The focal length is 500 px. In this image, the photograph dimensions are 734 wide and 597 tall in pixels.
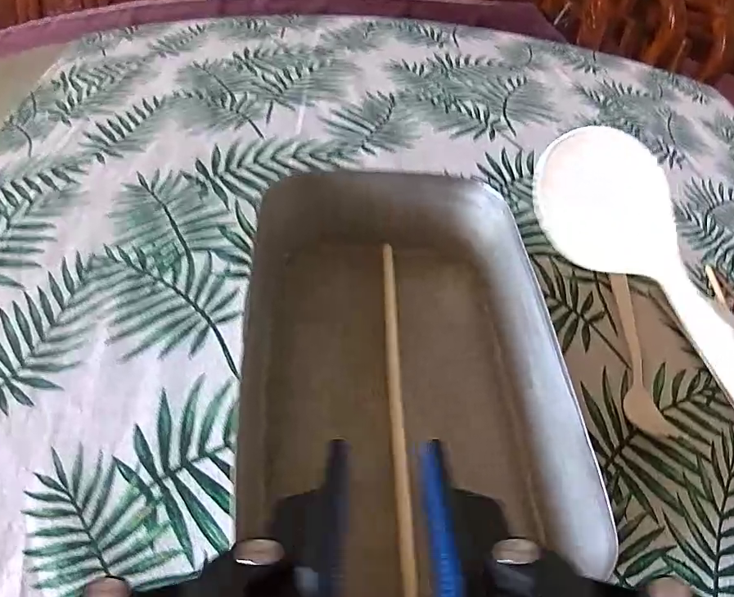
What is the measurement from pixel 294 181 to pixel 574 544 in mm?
202

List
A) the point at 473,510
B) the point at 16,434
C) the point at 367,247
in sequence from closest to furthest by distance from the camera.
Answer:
the point at 473,510 → the point at 16,434 → the point at 367,247

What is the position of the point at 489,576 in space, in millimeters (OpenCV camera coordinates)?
(20, 46, 73)

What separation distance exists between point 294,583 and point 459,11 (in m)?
1.166

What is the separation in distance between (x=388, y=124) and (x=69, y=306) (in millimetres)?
271

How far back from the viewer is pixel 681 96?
564 millimetres

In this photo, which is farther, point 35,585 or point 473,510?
point 35,585

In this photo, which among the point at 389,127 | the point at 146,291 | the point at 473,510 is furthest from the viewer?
the point at 389,127

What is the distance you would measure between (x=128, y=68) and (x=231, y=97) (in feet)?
0.517

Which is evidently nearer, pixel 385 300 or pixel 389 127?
pixel 385 300

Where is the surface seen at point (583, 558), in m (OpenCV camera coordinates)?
(0.076, 0.091, 0.148)

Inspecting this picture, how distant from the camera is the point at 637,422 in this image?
22.3 centimetres

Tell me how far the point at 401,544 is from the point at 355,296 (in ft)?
0.416

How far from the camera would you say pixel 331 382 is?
22.7 cm

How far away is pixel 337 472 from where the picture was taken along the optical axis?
0.109 meters

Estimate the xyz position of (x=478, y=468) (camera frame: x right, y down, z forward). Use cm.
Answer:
(4.8, 7.3, 20.5)

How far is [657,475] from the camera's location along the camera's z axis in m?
0.205

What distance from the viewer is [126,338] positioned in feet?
0.768

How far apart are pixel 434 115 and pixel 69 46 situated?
1.594ft

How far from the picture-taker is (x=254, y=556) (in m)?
0.079

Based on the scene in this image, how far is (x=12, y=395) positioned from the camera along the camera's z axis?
205mm

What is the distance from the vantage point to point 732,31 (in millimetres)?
632

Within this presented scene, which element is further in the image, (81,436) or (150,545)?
(81,436)
